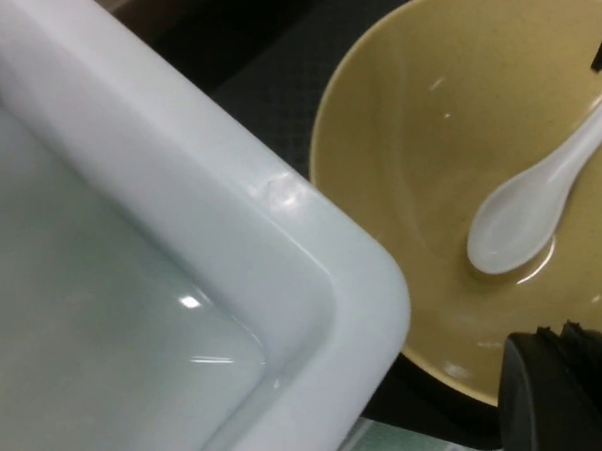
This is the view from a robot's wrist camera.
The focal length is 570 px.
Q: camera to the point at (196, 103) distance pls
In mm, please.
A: about 198 millimeters
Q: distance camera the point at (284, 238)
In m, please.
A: about 0.185 meters
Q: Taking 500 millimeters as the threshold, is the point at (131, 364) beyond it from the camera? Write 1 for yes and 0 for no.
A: 0
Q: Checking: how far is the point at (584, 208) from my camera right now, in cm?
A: about 30.9 centimeters
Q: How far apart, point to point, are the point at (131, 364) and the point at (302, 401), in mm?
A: about 167 millimeters
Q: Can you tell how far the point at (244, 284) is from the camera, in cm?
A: about 25.2 centimeters
